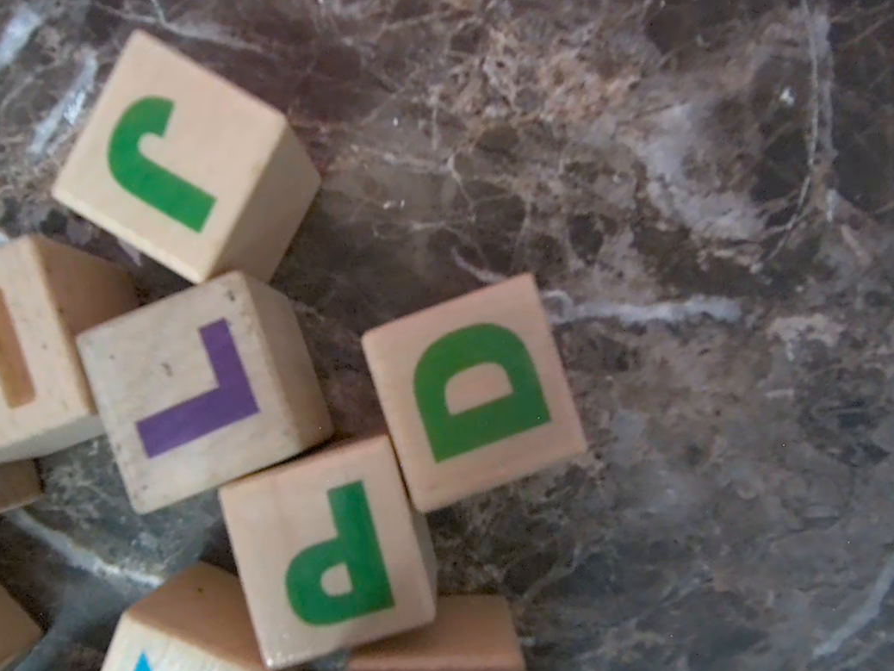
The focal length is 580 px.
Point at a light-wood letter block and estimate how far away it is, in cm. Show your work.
Position in the image: (465, 362)
Opposite edges: (387, 424), (560, 363)
Size in the image = √((560 − 387)² + (424 − 363)²) = 183 px
True size ≈ 3.0 cm
Depth = focal length × true size ÷ size in the image = 580 × 3.0 ÷ 183 = 9.5 cm
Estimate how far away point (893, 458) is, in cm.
12.3
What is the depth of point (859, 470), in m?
0.12
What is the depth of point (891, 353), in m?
0.12
